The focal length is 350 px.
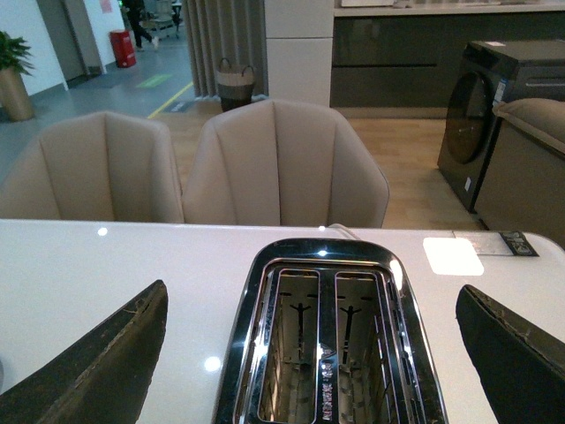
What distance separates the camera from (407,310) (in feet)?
0.957

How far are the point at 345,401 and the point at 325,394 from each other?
0.124 m

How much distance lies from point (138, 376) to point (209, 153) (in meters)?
0.780

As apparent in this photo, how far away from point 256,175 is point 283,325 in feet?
1.876

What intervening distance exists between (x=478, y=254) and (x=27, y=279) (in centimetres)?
81.6

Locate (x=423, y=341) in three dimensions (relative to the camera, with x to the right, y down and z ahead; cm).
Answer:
(10.7, 9.6, 26.6)

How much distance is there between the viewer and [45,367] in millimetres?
66

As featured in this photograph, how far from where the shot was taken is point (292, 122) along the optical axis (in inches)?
34.42

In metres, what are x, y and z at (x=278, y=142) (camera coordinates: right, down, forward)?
(-0.010, -0.185, 0.890)

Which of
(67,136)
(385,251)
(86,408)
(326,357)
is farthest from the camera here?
(67,136)

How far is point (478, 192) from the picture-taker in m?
2.028

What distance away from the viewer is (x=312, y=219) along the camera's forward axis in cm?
94.0

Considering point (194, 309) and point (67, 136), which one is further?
point (67, 136)

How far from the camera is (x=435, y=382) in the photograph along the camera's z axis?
237 millimetres

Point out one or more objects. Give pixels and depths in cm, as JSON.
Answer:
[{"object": "toaster", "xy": [327, 344], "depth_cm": 26.8}]

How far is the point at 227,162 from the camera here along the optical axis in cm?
86.1

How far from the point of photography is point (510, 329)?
0.259ft

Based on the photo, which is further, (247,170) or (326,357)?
(247,170)
